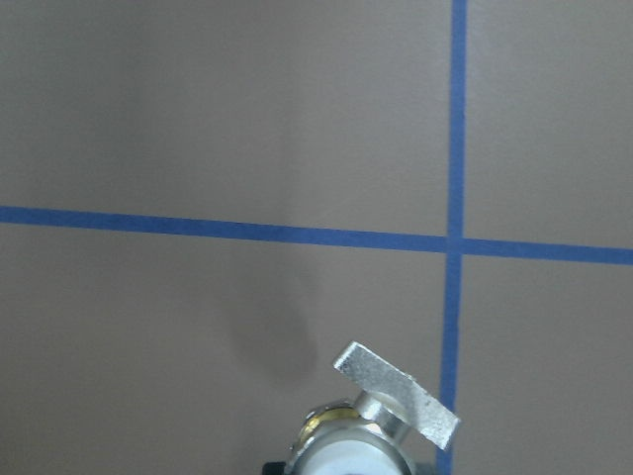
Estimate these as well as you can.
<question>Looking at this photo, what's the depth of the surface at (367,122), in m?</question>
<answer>0.285 meters.</answer>
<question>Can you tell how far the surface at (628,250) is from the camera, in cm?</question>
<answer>Looks like 28.3 centimeters.</answer>
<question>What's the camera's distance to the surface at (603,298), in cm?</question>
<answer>Looks like 28.0 centimeters.</answer>
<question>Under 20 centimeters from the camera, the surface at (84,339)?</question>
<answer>no</answer>
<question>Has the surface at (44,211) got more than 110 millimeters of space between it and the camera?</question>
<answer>yes</answer>
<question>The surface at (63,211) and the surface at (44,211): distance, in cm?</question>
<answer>Best guess: 1.2 centimeters.</answer>
